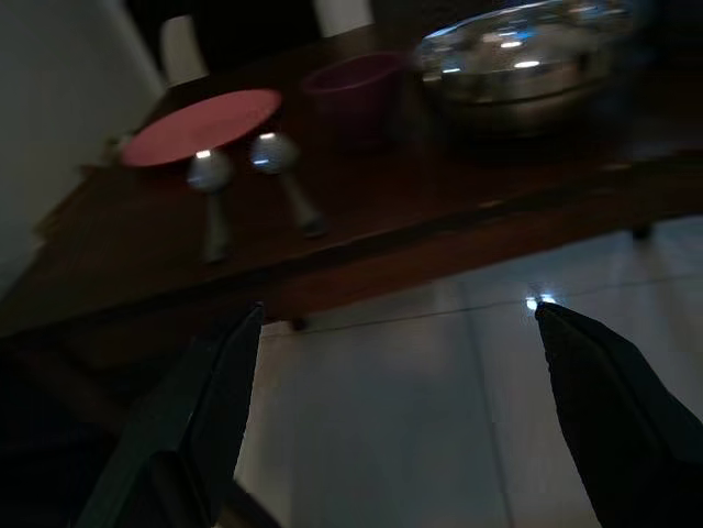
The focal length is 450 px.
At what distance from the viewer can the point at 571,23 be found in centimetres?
33.5

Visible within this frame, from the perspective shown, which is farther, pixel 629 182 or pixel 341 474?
pixel 341 474

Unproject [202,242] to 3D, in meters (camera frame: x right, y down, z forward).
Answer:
(-0.123, -0.013, 0.368)

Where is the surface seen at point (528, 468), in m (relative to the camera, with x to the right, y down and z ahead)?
(0.317, 0.374, 0.791)

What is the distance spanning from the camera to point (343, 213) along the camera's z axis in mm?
335

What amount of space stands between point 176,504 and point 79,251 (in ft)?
1.442

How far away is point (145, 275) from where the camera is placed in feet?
1.170

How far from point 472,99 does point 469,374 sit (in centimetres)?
79.5

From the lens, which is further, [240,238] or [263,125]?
[263,125]

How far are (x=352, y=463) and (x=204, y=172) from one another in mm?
701

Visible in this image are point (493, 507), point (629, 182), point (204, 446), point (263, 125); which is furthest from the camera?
point (493, 507)

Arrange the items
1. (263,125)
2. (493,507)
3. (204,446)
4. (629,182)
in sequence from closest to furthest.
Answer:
(204,446) < (629,182) < (263,125) < (493,507)

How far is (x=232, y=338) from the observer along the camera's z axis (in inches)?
3.43

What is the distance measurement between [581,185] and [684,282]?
977mm

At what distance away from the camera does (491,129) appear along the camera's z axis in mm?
333

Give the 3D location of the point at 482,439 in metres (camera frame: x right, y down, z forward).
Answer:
(0.254, 0.350, 0.858)

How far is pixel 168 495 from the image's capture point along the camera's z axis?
0.216ft

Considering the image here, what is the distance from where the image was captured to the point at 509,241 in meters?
0.303

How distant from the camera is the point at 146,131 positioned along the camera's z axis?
24.92 inches

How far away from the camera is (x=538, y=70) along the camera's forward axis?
27.7 cm

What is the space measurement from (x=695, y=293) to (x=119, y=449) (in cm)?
122.7

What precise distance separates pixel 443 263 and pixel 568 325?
0.711 feet

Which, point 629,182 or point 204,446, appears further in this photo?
point 629,182
